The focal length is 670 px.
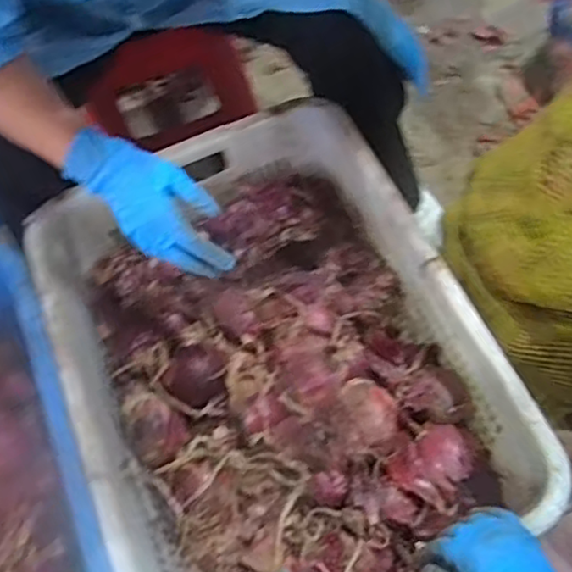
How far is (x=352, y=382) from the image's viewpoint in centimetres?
80.5

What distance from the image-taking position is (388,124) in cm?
92.8

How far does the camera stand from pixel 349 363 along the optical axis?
0.816 meters

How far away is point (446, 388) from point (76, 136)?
1.621 ft

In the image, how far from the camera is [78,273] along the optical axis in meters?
0.939

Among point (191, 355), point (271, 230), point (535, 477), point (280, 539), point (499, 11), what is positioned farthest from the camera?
point (499, 11)

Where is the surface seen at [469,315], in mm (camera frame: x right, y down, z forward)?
(201, 32, 714)

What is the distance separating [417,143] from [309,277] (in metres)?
0.455

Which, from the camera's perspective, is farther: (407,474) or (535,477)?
(407,474)

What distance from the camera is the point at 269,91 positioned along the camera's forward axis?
1.363 metres

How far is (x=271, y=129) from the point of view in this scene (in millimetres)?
856

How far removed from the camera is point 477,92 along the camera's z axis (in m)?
1.267

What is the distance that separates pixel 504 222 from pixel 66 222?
577mm

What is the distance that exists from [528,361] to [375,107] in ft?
1.315

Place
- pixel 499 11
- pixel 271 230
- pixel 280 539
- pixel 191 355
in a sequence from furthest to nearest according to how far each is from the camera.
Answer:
pixel 499 11 → pixel 271 230 → pixel 191 355 → pixel 280 539

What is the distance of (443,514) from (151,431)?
13.92 inches

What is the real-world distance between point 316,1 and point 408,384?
1.578 ft

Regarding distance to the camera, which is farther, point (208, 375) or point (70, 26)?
point (208, 375)

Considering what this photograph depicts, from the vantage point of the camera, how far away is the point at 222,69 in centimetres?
111.9

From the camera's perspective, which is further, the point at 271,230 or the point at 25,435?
the point at 271,230

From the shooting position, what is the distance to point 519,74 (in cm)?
131.0

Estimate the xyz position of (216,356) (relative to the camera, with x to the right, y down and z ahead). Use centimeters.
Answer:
(-8.7, 8.9, 87.4)

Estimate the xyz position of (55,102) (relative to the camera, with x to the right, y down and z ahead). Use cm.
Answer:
(-23.7, -19.1, 70.8)
